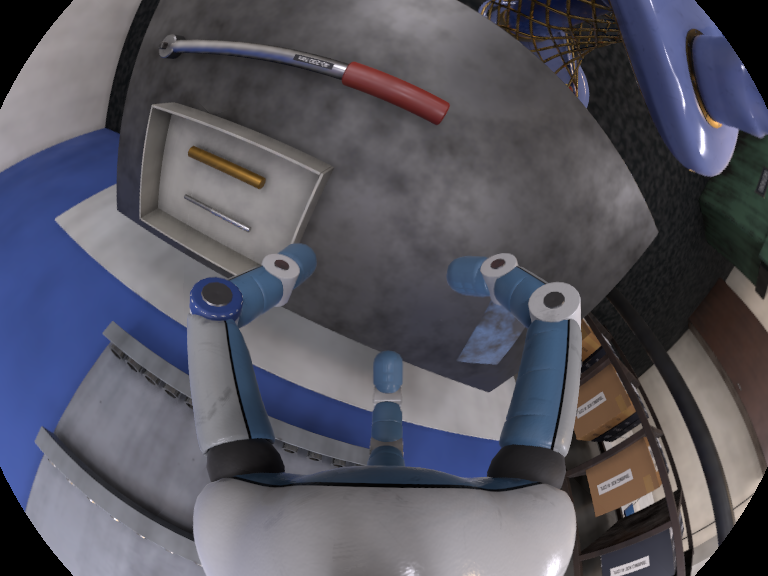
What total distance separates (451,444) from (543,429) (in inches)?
32.24

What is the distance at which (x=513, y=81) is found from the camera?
209 millimetres

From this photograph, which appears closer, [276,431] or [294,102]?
[294,102]

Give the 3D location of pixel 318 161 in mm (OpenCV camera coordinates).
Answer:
(-81, -156, 282)

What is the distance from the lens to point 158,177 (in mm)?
285

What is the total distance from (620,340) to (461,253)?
240.9 cm

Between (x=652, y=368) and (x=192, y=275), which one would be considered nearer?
(x=192, y=275)

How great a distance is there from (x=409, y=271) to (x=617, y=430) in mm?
1523

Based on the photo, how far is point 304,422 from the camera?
20.98 inches

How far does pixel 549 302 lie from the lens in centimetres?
6.7

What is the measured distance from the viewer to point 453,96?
233mm

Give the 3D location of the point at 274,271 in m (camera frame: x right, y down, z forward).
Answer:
(-0.042, -0.006, 0.092)

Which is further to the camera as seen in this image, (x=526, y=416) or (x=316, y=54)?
(x=316, y=54)

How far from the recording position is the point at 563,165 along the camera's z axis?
261 millimetres

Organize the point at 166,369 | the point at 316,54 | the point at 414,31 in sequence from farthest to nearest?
the point at 166,369, the point at 316,54, the point at 414,31

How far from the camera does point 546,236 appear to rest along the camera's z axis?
0.326 metres

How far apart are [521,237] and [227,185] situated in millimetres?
439

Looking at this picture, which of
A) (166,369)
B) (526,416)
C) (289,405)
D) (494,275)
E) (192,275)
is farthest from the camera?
(192,275)

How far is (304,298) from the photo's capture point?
424mm

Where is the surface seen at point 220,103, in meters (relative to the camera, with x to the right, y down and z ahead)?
(-0.226, -0.255, 0.235)

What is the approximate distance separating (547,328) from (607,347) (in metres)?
1.261

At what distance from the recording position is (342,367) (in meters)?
0.707

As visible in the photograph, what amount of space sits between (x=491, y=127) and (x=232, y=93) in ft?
1.121
